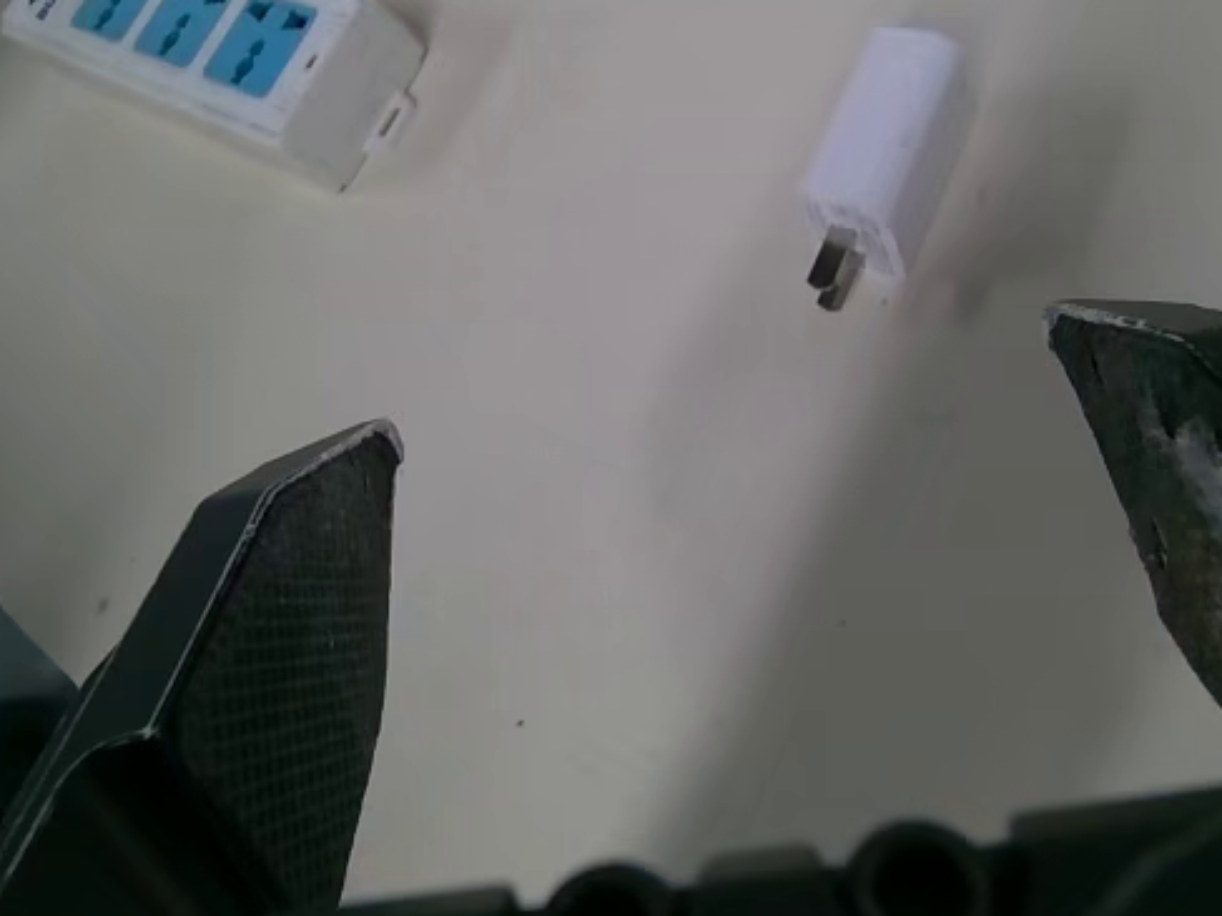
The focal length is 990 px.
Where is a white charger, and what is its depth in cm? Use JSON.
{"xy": [887, 159], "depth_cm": 20.8}
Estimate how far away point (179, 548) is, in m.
0.073
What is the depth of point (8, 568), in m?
0.310
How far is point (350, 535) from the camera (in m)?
0.090
